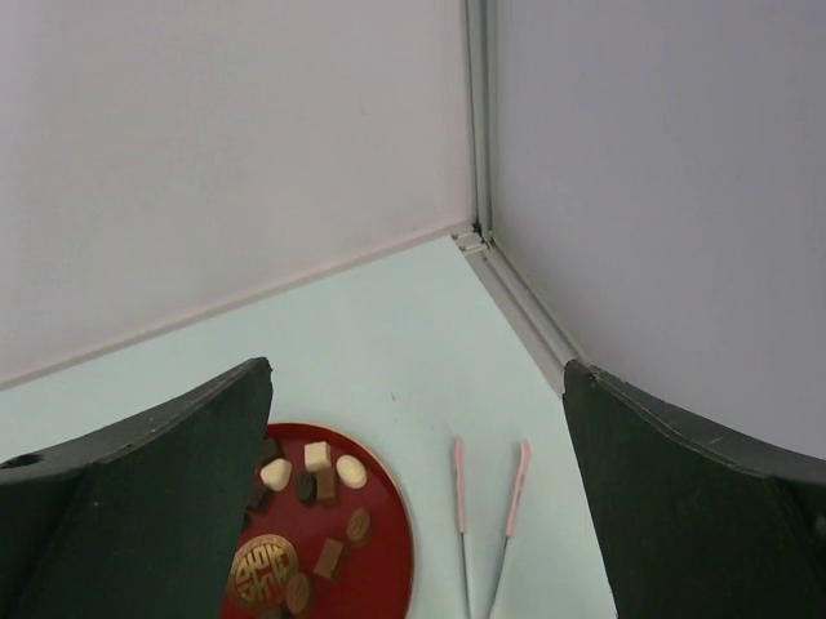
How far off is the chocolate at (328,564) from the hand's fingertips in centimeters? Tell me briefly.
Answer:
38.3 centimeters.
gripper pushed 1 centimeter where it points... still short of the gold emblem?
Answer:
Yes
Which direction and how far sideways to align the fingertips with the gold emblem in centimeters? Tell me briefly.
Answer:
Maybe 14.6 centimeters left.
